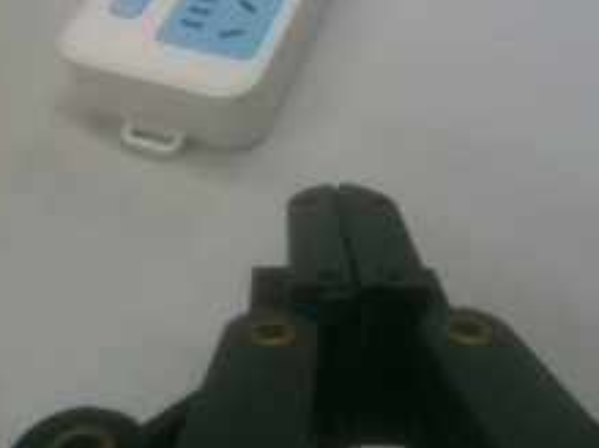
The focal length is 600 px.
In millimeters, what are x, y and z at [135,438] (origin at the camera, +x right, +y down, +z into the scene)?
(-16, 21, 58)

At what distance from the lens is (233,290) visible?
0.18 metres

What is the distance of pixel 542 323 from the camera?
17.1 cm

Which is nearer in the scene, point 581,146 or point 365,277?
point 365,277

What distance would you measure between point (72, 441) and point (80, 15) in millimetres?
172

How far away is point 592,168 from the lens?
19.6cm

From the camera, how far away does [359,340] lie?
8.0 cm

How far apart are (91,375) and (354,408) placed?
0.11m

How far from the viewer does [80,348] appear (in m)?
0.17

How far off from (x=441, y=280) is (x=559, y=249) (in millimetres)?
38

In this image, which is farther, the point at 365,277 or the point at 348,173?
the point at 348,173

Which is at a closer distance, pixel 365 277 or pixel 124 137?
pixel 365 277

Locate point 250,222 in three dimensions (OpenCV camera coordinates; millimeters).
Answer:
(-16, -1, 188)

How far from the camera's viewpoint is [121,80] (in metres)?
0.18

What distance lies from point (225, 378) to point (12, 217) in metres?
0.15

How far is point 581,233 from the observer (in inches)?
7.25

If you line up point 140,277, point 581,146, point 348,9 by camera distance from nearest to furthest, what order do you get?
point 140,277
point 581,146
point 348,9

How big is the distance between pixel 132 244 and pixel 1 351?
0.05 meters

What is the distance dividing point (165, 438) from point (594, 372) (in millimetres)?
139

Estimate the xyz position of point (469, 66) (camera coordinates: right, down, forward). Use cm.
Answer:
(6.2, -5.8, 21.7)

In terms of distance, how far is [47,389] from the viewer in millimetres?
163

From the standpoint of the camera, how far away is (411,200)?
19.1cm

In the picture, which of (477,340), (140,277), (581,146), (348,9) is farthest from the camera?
(348,9)
